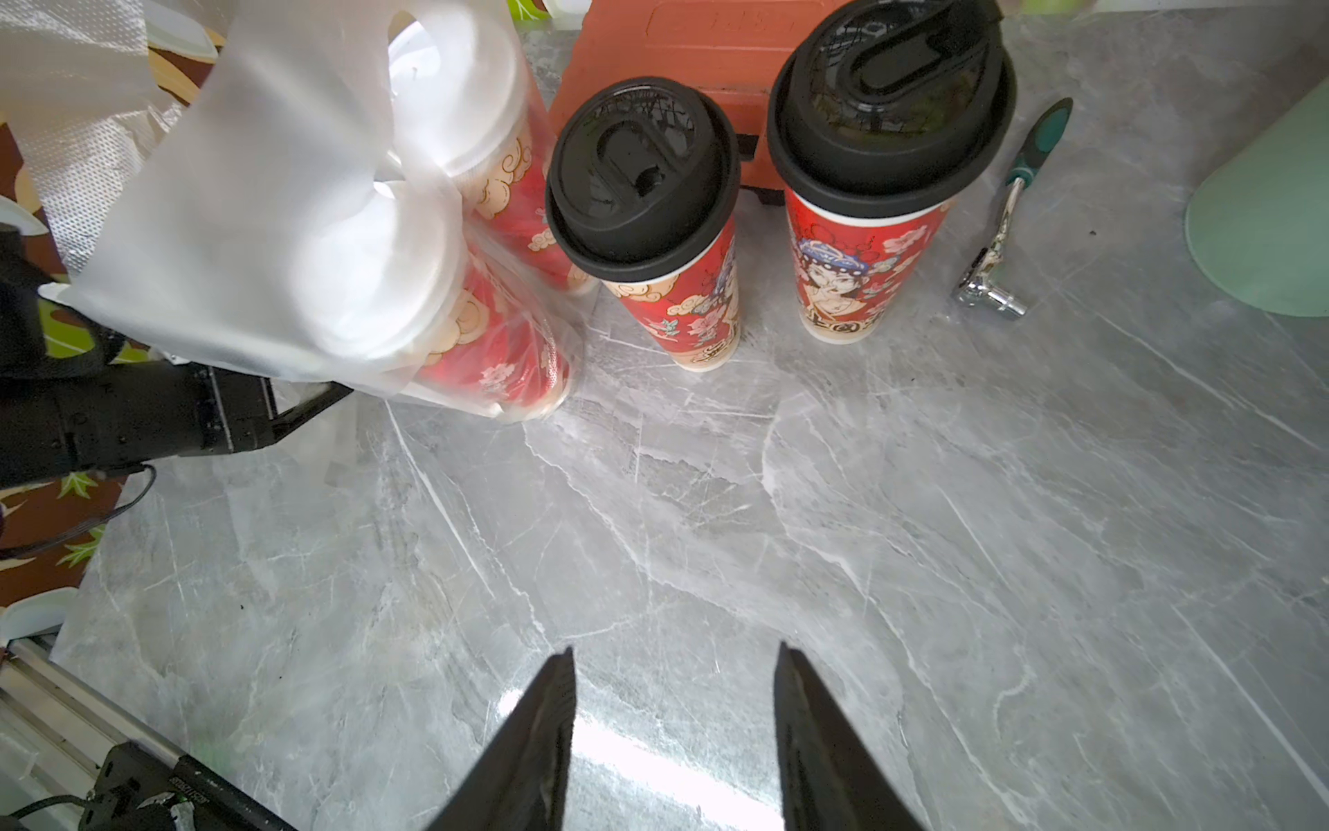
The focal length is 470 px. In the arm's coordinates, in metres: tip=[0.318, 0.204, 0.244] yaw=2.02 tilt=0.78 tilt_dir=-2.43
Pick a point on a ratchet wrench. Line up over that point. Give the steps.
Ratchet wrench: pixel (1008, 215)
Going straight down, the gripper lands at: (751, 597)
Gap right in the image: about 0.181 m
Gap up in the image: about 0.229 m
Image right, in the arm's axes = (cos(yaw), sin(yaw)) = (cos(2.02), sin(2.02)) = (-0.434, 0.901)
Image up, in the arm's axes = (-sin(yaw), cos(yaw)) = (-0.901, -0.434)
Move = gap right * image right + gap up * image up = 0.181 * (-0.434, 0.901) + 0.229 * (-0.901, -0.434) = (-0.285, 0.064) m
Target = tip + move = (0.318, 0.204) + (-0.285, 0.064) = (0.033, 0.268) m
Length of the move = sqrt((-0.285)^2 + 0.064^2) = 0.292 m
Already lined up (within 0.02 m)? 0.292 >= 0.02, so no
